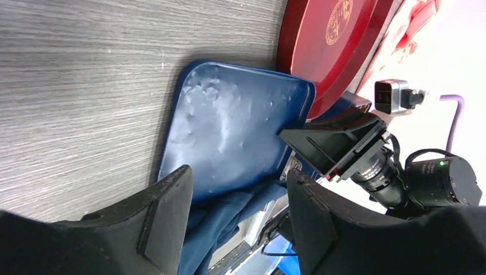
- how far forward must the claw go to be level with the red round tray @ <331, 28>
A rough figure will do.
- approx. 10 in
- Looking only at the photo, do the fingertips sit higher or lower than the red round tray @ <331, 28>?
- lower
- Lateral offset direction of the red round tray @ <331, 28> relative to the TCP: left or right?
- right
